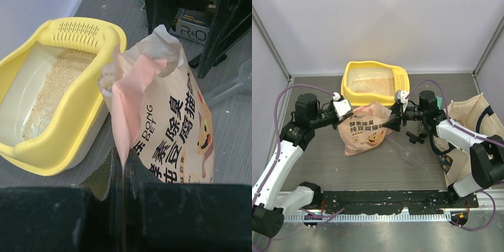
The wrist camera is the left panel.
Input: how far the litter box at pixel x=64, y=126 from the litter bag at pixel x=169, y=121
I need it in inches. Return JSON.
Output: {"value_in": 8.6}
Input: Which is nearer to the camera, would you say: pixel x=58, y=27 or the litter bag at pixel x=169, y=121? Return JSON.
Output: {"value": "litter bag at pixel x=169, y=121"}
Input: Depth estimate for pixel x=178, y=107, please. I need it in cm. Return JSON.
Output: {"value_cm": 22.1}
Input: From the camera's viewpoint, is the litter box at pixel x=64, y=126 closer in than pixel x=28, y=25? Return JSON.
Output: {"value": true}
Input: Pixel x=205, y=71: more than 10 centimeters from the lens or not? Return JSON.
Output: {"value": true}
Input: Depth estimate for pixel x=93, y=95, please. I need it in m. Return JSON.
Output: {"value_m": 0.397}
